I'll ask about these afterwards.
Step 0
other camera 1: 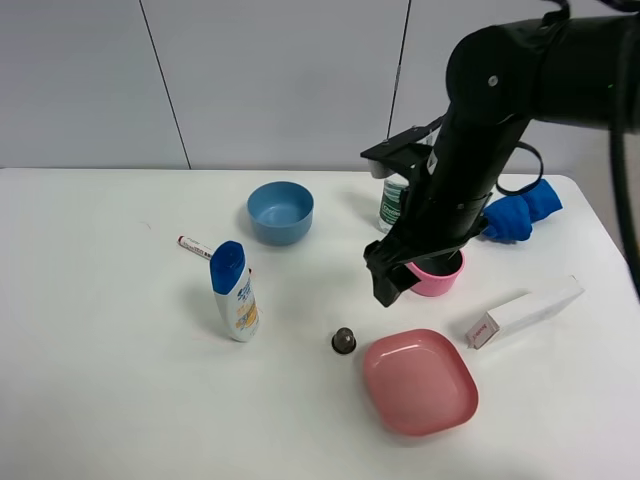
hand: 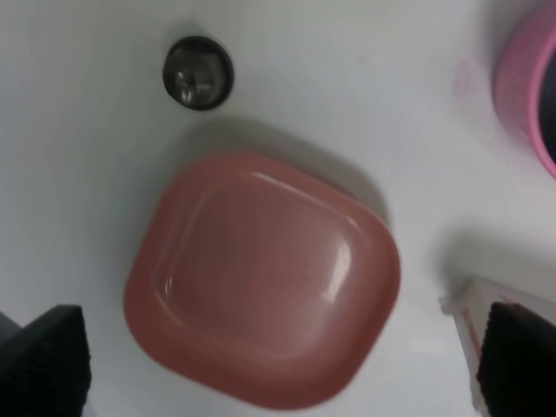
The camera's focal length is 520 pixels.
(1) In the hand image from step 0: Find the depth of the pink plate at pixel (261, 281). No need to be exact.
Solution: 29cm
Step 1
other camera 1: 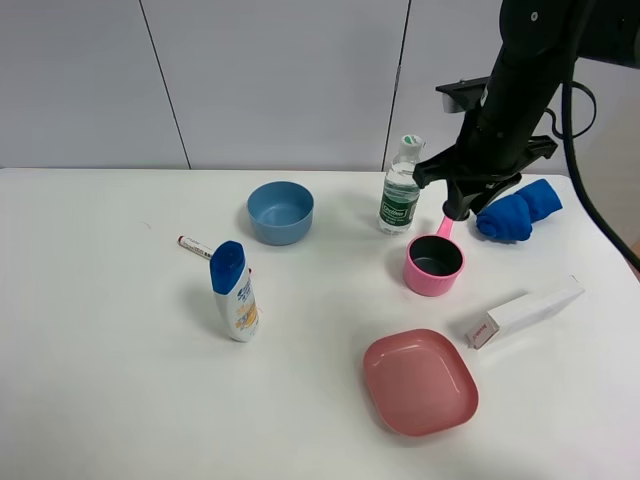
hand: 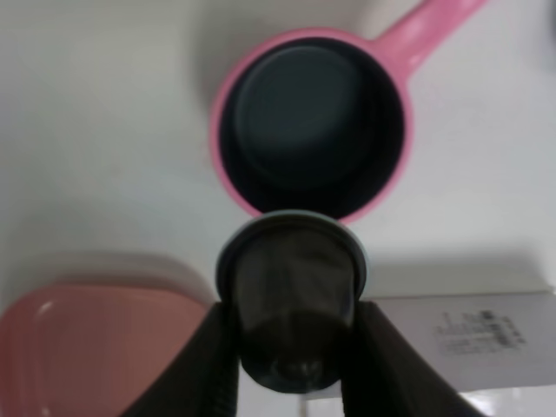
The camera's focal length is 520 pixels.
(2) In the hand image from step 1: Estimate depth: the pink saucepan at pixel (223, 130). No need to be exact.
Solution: 24cm
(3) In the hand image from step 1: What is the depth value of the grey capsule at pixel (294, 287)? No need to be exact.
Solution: 10cm
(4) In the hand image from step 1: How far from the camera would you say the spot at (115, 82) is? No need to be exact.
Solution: 27cm
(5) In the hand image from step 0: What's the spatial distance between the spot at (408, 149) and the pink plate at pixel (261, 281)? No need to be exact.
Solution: 11cm
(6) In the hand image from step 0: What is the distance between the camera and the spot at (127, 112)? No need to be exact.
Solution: 27cm
